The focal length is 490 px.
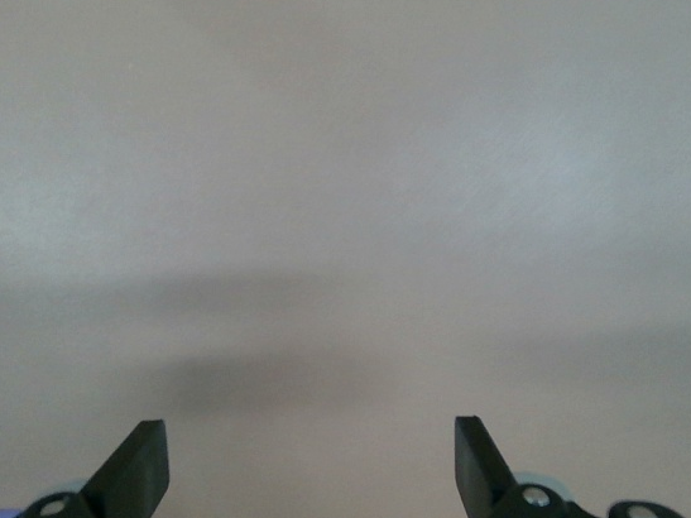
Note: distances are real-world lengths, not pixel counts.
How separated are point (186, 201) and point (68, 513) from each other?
30.0 centimetres

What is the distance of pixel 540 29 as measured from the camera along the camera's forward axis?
1.167 ft

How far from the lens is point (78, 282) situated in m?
0.386

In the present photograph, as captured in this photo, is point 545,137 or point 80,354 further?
point 80,354

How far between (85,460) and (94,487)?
33.6 cm

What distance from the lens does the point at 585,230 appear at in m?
0.364

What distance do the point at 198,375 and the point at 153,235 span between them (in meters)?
0.116

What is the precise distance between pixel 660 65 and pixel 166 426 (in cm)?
46.7

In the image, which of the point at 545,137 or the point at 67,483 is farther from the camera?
the point at 67,483

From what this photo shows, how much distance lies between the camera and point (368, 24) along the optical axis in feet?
1.187

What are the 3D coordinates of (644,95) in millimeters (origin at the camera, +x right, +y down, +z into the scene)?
(221, -121, 355)

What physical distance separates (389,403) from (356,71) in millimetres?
255

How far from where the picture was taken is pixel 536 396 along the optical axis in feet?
1.230

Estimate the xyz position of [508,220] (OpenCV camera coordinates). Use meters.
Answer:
(0.123, -0.029, 0.367)

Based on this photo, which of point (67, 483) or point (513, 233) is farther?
point (67, 483)

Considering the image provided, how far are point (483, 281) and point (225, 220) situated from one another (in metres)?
0.203

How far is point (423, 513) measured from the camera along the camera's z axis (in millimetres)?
386

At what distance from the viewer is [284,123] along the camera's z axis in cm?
37.0

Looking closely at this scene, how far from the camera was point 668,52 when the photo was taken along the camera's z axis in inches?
13.87

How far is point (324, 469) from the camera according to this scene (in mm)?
388

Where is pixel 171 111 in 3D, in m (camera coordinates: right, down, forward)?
(-0.135, -0.114, 0.374)
